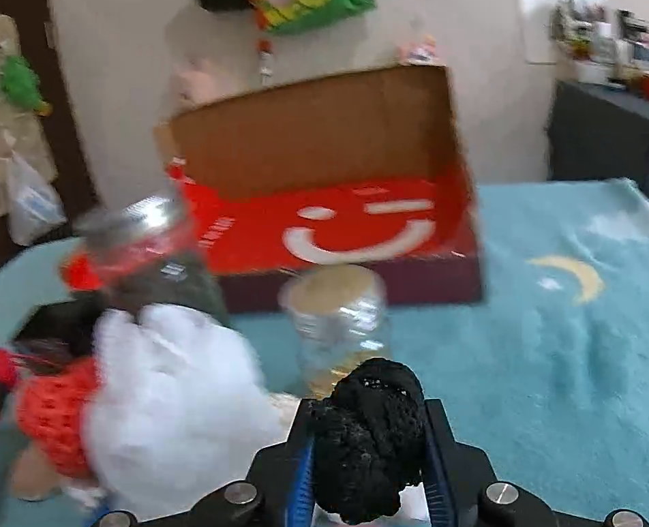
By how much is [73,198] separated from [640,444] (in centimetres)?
191.9

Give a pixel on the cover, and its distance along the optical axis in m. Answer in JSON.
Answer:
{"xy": [609, 416], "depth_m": 0.163}

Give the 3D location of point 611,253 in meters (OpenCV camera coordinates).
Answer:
(0.231, -0.013, 0.285)

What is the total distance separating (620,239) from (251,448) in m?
0.341

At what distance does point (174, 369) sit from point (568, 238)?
322mm

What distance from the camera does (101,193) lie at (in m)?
1.734

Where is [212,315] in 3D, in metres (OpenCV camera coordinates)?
(-0.057, 0.025, 0.209)

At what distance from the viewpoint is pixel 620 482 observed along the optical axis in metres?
0.130

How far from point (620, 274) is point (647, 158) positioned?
513 millimetres

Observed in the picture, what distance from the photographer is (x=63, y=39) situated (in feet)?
4.526

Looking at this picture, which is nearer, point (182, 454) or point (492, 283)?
point (182, 454)

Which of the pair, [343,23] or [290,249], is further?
[343,23]

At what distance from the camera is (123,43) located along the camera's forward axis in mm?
1355

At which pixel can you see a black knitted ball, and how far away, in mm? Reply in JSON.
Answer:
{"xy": [367, 443], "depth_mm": 97}

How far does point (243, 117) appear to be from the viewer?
50.0 centimetres

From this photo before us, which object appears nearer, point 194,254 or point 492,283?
point 194,254

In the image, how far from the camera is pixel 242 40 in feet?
4.199

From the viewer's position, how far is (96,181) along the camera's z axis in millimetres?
1704

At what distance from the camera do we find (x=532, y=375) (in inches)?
7.92
